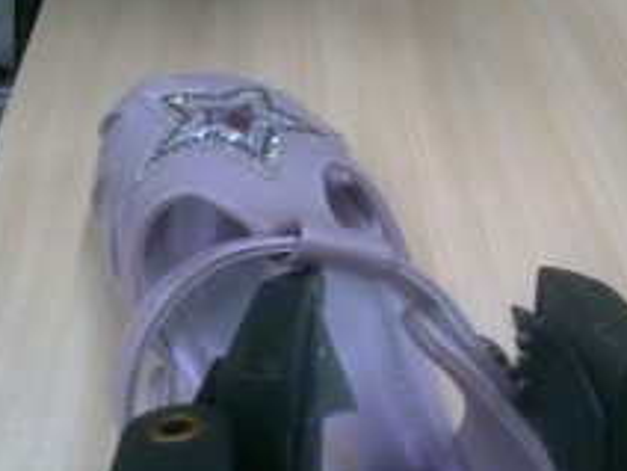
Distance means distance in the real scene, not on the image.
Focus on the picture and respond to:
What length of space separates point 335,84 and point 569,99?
0.282 feet

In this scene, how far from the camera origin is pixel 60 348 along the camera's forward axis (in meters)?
0.17

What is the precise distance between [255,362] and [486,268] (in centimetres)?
12.3

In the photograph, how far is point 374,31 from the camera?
0.846 feet

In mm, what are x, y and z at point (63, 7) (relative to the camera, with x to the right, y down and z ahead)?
(-97, -89, 265)

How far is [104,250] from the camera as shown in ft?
0.61

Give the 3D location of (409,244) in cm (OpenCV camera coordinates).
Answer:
(2.9, 0.3, 18.8)

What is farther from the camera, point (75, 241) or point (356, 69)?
point (356, 69)

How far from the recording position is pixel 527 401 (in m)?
0.09

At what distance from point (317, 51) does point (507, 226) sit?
104mm

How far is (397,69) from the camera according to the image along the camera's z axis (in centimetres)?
24.2

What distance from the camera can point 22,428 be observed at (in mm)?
154

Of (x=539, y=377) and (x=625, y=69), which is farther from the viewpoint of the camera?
(x=625, y=69)

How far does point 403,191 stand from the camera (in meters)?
0.20

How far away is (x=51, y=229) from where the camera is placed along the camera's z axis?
19.3 centimetres

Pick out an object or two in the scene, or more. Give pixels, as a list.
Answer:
- glitter star [243, 149]

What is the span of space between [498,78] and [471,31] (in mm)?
31

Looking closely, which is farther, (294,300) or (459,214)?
(459,214)
